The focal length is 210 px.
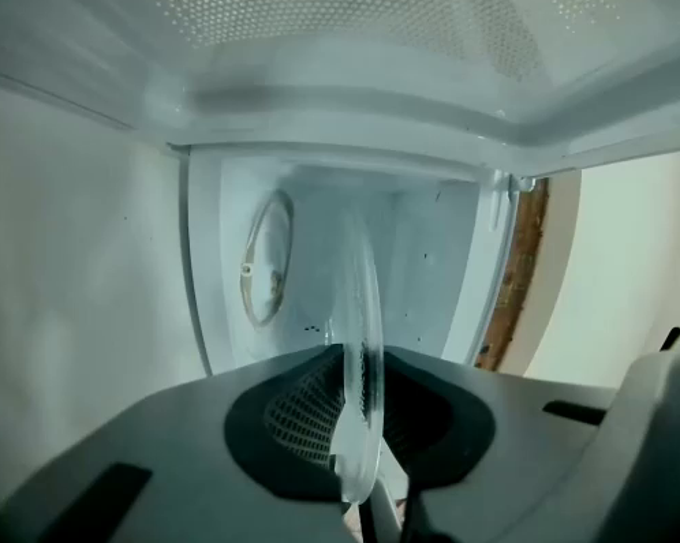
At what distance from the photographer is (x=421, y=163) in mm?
118

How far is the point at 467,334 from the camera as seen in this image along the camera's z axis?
0.462 feet

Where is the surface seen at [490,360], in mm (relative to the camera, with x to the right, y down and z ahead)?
(484, 307, 568)

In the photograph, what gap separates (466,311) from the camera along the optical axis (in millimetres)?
135

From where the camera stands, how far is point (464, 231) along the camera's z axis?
0.415 ft

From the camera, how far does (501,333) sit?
1.803 feet

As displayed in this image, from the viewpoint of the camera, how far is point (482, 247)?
0.121 m

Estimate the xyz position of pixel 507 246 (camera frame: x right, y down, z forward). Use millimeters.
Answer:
(115, -14, 117)

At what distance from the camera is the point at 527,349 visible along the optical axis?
1.415ft

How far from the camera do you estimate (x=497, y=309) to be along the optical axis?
0.533 meters
